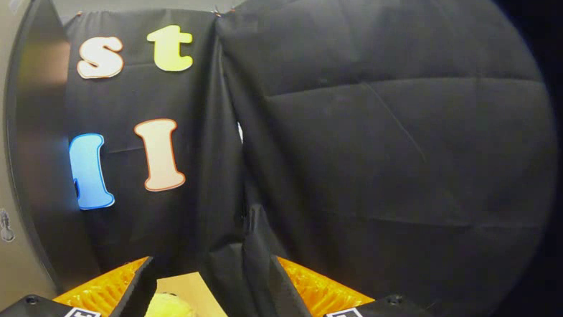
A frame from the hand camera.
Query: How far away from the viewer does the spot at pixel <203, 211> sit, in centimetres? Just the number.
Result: 87.3
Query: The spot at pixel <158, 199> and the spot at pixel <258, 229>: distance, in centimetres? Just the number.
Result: 40.3
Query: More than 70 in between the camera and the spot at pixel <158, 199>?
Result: No.
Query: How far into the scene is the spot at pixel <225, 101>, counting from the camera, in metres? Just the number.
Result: 0.835
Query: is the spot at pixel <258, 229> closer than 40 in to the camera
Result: Yes.
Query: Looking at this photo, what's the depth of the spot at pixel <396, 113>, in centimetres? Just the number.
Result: 46.0
